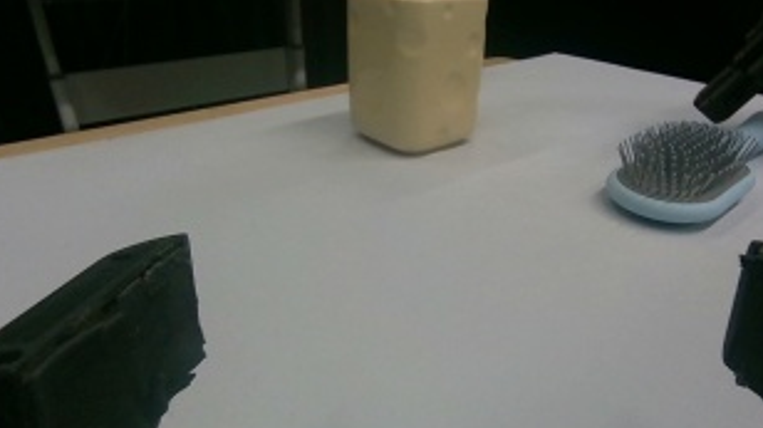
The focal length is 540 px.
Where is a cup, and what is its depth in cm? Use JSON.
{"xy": [417, 21], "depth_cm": 35.9}
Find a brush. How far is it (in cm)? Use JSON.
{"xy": [682, 179], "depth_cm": 32.5}
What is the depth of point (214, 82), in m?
1.79
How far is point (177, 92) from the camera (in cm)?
174.4
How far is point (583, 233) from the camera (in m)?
0.31
